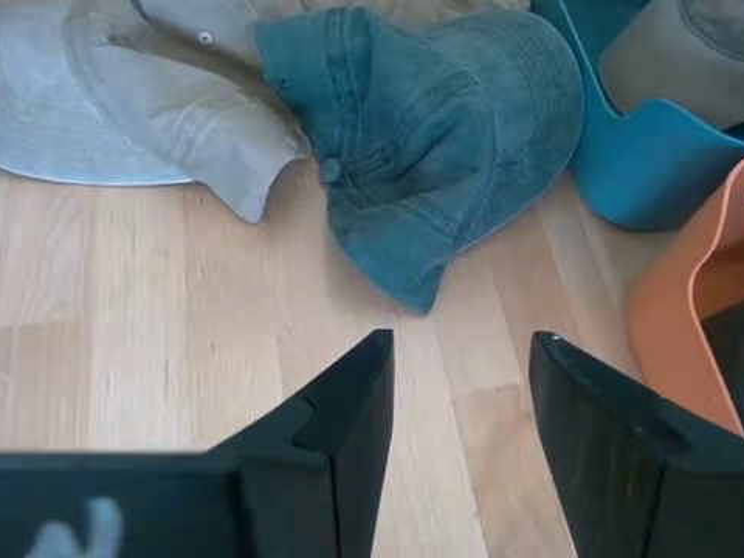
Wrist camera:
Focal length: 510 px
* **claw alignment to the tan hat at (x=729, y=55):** Right 210 mm and up 80 mm.
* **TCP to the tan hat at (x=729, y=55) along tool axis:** 292 mm.
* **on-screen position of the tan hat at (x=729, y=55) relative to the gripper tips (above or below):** Above.
